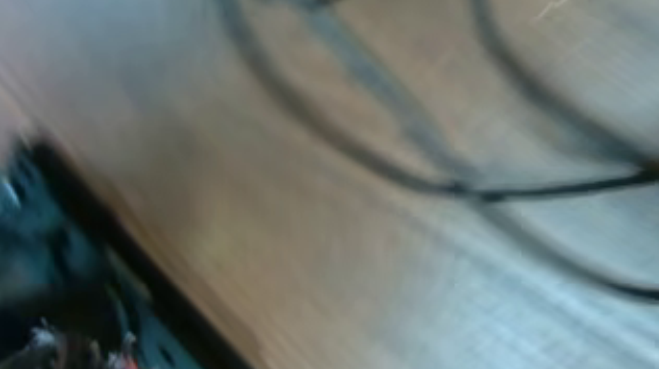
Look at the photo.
* **depth reading for the spot at pixel 562,28:** 25.8 centimetres.
* **the spot at pixel 584,51 observed depth:** 25.3 centimetres.
* **the spot at pixel 13,57 compared to the spot at pixel 580,351, nearer:** The spot at pixel 580,351.
